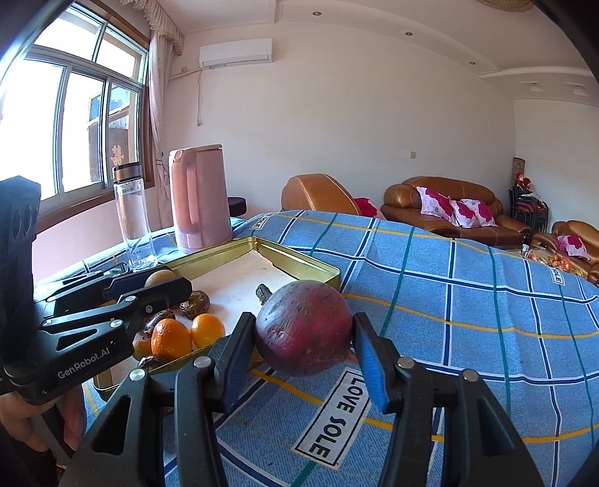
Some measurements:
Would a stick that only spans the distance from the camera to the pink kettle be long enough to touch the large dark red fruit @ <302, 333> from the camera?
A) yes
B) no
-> A)
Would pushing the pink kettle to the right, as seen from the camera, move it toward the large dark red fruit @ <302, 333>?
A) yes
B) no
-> A)
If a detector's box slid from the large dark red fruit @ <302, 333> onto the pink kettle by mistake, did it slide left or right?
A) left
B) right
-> A)
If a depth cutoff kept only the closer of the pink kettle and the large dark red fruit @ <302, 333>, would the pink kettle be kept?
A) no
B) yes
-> A)
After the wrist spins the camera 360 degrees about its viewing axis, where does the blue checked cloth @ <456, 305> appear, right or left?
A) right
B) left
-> A)
